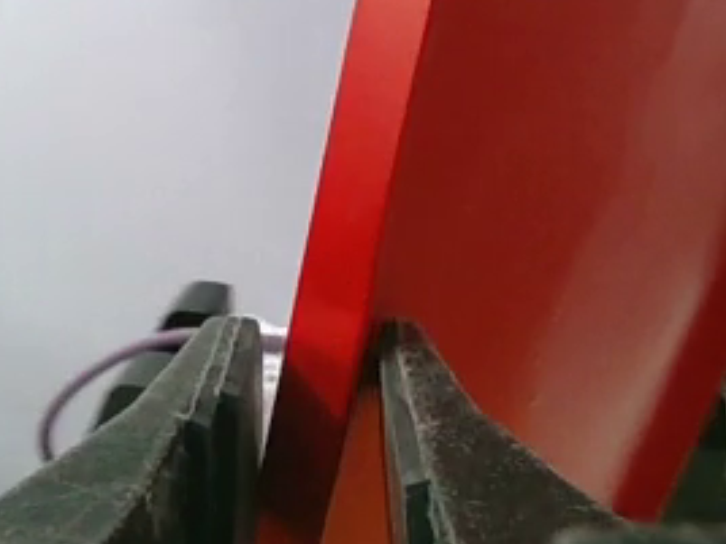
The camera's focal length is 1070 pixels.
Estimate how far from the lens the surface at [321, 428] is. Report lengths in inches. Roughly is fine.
Somewhere near 5 inches.
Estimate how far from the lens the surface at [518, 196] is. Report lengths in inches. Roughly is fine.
Somewhere near 7 inches.
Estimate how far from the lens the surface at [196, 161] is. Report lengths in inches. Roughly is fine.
Somewhere near 34 inches.
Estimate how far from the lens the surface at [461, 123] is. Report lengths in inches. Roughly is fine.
Somewhere near 6 inches.
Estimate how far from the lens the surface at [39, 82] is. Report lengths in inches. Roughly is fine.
Somewhere near 34 inches.
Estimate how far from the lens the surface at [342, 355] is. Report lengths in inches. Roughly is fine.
Somewhere near 5 inches.
